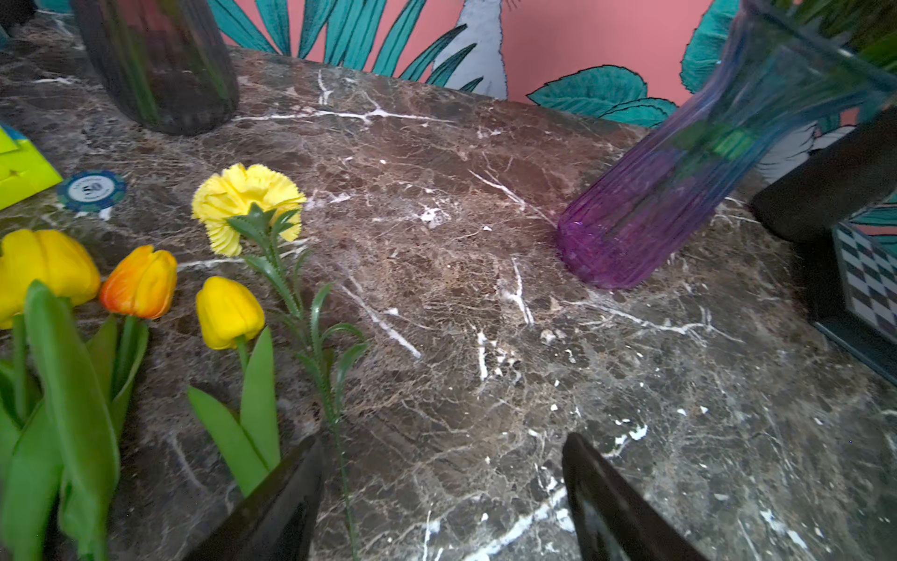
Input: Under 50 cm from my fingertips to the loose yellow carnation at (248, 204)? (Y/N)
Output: Y
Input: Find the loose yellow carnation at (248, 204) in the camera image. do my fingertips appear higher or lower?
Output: lower
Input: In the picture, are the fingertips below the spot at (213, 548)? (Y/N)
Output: N
